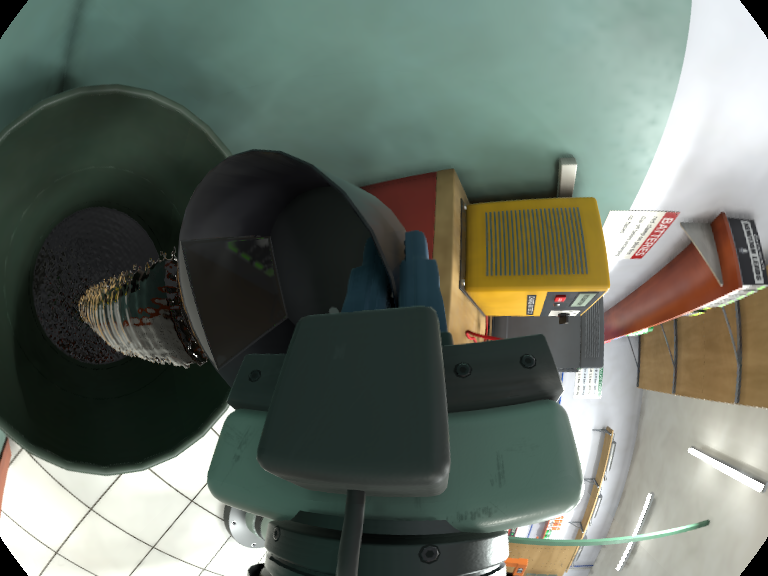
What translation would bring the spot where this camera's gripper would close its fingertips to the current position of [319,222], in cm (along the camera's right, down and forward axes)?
(-6.0, -3.3, 5.7)

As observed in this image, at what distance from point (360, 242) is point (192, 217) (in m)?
0.127

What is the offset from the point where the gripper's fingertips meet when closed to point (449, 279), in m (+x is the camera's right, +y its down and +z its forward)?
(0.106, 0.005, 0.313)

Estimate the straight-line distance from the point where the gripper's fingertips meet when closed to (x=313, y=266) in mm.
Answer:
99

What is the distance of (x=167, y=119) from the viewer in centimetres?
21.6

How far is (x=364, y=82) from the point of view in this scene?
0.341 m

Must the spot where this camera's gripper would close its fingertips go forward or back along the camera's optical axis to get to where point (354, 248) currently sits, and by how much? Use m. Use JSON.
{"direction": "forward", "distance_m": 0.053}

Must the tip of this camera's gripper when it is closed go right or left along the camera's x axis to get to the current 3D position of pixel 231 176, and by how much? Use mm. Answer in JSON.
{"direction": "left", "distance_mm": 104}

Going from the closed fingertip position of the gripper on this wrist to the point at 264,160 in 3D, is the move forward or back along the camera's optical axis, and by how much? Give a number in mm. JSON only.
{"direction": "back", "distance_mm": 26}

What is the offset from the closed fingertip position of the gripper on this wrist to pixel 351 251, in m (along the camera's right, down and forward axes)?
(-0.033, -0.009, 0.054)

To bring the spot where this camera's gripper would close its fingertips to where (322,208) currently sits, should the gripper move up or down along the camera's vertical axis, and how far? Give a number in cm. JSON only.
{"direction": "up", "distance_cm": 4.4}

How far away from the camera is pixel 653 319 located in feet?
2.654

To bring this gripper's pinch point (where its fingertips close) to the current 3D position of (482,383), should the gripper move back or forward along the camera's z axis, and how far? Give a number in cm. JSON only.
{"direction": "back", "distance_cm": 9.5}

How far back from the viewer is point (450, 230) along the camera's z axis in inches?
19.40

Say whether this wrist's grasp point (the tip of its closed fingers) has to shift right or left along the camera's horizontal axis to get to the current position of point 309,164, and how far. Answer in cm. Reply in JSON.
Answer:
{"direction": "left", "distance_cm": 4.0}

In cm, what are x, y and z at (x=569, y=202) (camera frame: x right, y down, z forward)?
(37.6, -17.3, 45.4)

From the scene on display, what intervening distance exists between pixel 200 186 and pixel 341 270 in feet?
0.410

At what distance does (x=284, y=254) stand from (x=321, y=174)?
145mm

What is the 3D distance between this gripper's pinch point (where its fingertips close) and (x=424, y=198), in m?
0.423

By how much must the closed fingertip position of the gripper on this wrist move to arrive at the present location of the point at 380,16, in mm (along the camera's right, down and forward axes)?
(-13, -320, 69)
